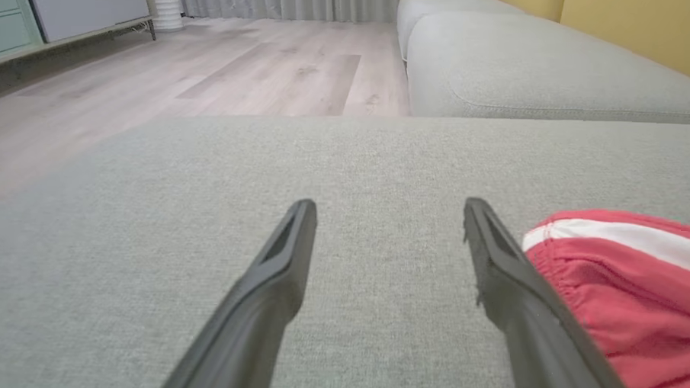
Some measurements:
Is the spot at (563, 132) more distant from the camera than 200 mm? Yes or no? yes
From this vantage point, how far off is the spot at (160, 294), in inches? 8.6 in
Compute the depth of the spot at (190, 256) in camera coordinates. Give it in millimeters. 241 mm
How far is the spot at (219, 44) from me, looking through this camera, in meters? 2.537 m
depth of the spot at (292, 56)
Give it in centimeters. 224.4 cm
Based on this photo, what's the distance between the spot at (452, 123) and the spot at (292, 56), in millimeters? 2022 mm
